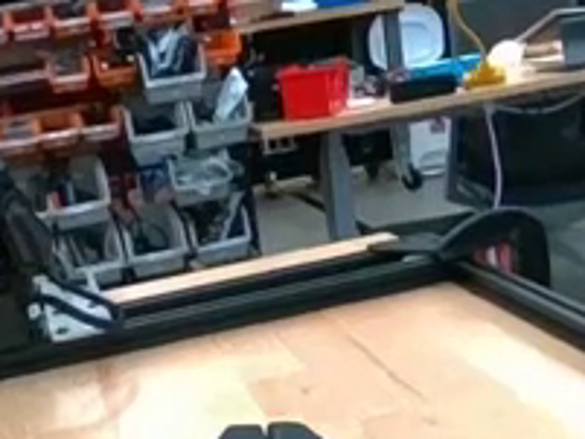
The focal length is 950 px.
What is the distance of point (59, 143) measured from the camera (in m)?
2.14

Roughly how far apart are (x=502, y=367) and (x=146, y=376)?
0.24 m

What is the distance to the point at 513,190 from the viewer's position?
287.7 cm

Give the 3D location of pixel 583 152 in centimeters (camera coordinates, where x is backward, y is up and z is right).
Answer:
(-297.9, 19.2, 85.8)

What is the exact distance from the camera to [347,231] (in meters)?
2.82

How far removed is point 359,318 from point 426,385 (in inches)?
5.43

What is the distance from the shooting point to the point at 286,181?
370.6cm

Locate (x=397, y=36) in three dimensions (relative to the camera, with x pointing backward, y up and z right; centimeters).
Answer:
(-380.5, 70.4, 38.8)

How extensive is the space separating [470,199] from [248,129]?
1057 mm

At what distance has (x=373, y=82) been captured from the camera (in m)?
2.52

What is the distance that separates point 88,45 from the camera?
84.79 inches

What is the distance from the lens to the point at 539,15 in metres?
3.05

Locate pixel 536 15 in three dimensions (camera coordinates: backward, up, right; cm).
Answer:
(-305.1, 61.5, 73.1)

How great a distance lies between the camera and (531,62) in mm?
2651

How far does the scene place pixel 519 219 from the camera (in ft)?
2.60
